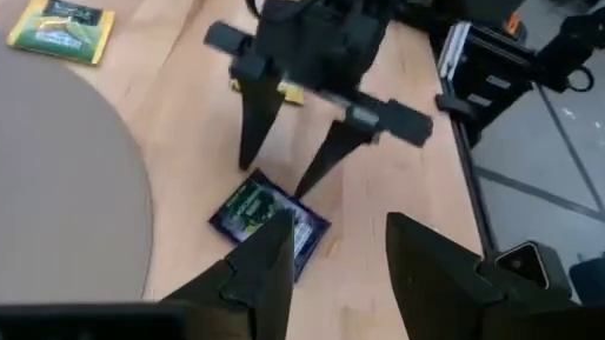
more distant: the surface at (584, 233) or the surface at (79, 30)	surface at (584, 233)
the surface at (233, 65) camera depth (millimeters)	275
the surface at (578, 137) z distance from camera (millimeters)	2543
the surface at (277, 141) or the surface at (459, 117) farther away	surface at (459, 117)
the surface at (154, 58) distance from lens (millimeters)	353
